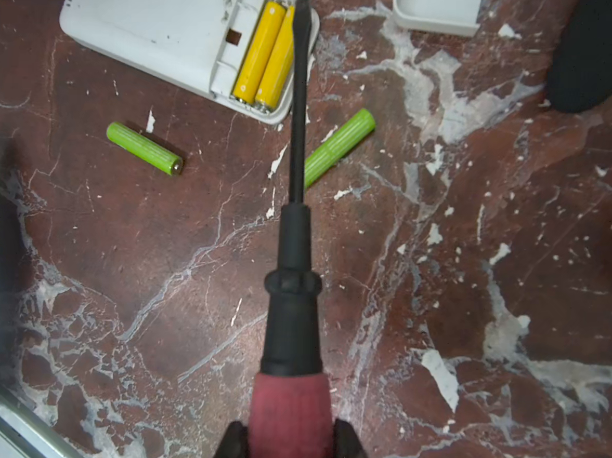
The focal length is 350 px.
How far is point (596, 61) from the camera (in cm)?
13.2
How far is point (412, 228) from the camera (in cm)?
16.3
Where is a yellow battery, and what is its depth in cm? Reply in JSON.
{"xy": [271, 18], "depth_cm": 16.2}
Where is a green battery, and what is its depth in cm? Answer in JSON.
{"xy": [122, 135], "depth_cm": 18.5}
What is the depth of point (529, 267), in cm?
15.3
